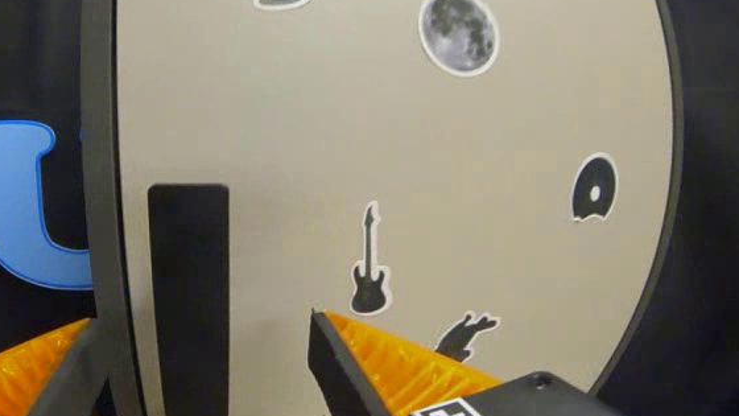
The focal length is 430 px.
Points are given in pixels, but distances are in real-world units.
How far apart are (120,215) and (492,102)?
7.30 inches

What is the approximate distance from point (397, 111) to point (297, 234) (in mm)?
76

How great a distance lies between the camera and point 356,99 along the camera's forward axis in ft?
0.606

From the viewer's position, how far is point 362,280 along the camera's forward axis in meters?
0.204

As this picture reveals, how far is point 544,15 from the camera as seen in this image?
214 millimetres

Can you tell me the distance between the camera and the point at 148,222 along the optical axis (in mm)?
162

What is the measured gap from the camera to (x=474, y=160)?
0.211 m

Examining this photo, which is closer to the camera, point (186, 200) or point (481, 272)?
point (186, 200)

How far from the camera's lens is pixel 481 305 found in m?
0.234

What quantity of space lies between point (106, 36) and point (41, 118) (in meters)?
0.500

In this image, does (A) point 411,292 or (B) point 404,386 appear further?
(A) point 411,292

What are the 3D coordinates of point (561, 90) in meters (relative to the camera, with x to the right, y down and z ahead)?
(0.116, -0.067, 0.225)

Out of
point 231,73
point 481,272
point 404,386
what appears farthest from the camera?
point 481,272

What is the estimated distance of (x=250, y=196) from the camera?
0.178 meters

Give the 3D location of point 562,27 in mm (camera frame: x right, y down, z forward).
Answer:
(125, -109, 220)

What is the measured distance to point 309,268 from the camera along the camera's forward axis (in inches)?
7.63

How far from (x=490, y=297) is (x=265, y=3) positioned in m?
0.206
